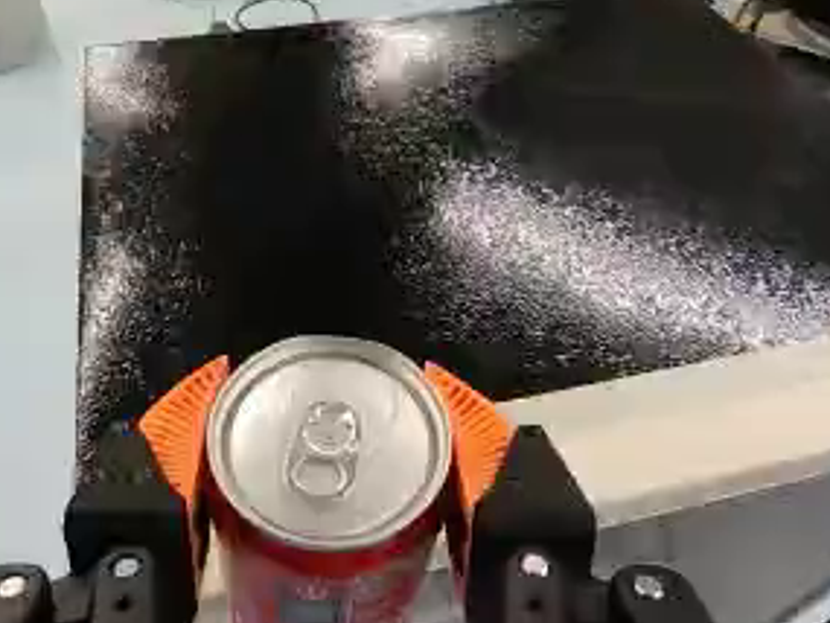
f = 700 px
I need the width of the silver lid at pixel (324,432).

Approximately 56 mm

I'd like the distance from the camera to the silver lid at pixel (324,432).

Approximately 161 mm

